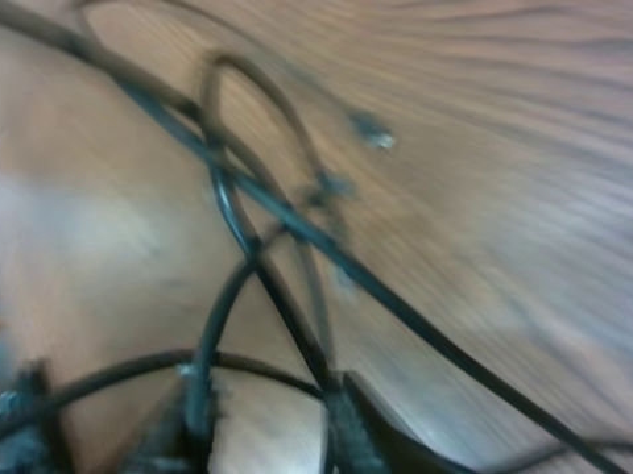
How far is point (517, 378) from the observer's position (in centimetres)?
20.8

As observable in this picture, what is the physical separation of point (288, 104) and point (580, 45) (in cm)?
17.6

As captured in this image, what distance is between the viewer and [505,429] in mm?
207

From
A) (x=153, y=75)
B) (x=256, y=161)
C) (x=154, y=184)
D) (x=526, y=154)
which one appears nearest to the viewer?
(x=526, y=154)

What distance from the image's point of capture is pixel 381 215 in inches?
10.14

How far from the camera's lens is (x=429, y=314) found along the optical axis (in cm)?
23.4

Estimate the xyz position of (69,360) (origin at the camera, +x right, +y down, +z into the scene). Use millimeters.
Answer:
(-245, 122, 405)

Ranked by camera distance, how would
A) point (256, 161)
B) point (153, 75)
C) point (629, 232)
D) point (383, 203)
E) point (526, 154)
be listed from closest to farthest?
point (629, 232) < point (526, 154) < point (383, 203) < point (256, 161) < point (153, 75)

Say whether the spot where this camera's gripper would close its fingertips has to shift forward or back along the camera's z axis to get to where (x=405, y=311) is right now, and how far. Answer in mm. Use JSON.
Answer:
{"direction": "forward", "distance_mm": 146}

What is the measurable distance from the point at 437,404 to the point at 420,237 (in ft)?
0.29

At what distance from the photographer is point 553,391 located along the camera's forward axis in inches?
7.86

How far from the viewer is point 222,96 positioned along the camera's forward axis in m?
0.35

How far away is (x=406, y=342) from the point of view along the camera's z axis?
0.777 ft

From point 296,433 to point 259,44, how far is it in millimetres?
287

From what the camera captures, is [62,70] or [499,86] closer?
[499,86]

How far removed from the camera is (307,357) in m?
0.27

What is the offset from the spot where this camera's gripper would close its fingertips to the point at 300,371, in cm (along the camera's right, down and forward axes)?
(-0.3, 5.0, 17.4)

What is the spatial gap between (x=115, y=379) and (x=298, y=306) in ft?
0.67

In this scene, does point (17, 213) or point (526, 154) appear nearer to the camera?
point (526, 154)

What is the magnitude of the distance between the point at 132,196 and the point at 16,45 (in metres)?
0.38

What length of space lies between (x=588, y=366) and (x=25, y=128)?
2.166 ft

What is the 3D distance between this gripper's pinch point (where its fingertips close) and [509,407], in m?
0.16

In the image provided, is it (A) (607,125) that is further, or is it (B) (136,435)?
(B) (136,435)

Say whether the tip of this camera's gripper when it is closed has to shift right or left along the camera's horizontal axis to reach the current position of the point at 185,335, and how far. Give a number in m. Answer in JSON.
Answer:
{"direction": "left", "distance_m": 0.094}

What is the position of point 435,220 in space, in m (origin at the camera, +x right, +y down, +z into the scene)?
(0.065, -0.009, 0.241)

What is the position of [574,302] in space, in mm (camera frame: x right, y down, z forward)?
(116, 29, 202)

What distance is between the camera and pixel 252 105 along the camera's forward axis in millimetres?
329
